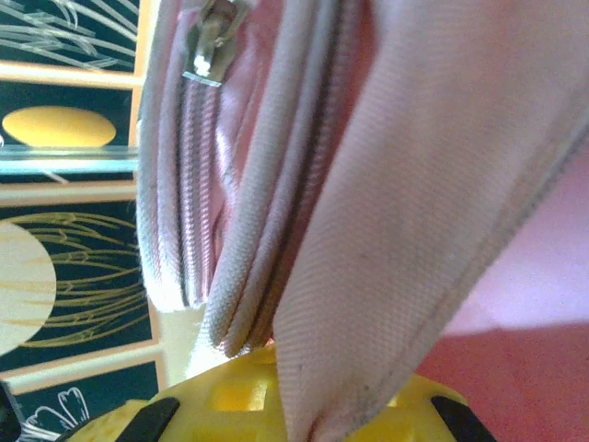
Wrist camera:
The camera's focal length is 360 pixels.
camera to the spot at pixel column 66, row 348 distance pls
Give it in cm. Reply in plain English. The spot at pixel column 66, row 348 has a depth from the camera of 68.4 cm.
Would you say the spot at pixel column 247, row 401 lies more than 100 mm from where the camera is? nope
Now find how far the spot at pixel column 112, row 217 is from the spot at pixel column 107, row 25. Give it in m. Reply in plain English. From the spot at pixel column 107, row 25 to the spot at pixel column 112, row 217 it is 0.417 m.
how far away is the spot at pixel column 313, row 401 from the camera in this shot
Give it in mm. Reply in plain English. In camera coordinates, the spot at pixel column 313, row 401 has a depth of 62 mm.
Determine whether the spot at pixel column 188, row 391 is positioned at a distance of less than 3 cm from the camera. nope
